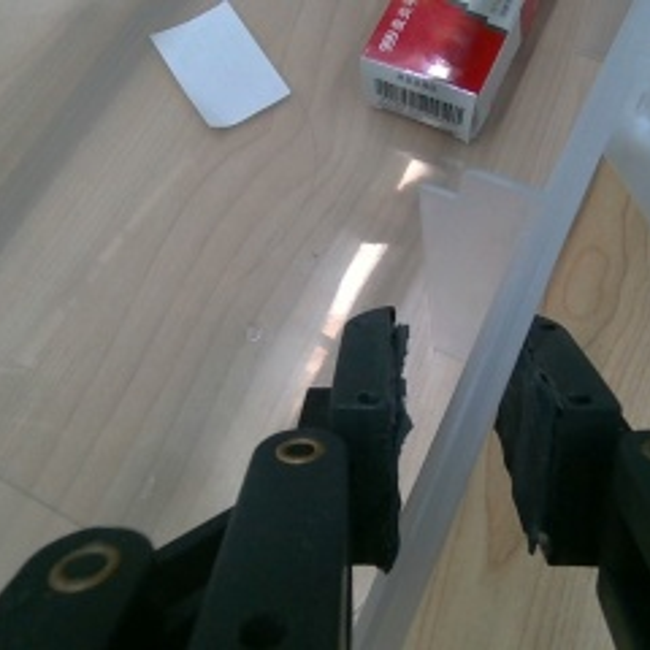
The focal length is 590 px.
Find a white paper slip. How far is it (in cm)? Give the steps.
Position in the image: (220, 63)
Opposite edges: (183, 91), (255, 42)
Span in the image = √((255 - 183)² + (91 - 42)²) = 87 px
Real span ≈ 3.2 cm
Depth = focal length × real span / span in the image = 590 × 3.2 / 87 = 21.7 cm
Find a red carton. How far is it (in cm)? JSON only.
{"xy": [445, 63], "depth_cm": 18.6}
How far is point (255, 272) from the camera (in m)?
0.189
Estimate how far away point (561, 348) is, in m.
0.087
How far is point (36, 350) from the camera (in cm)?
18.4
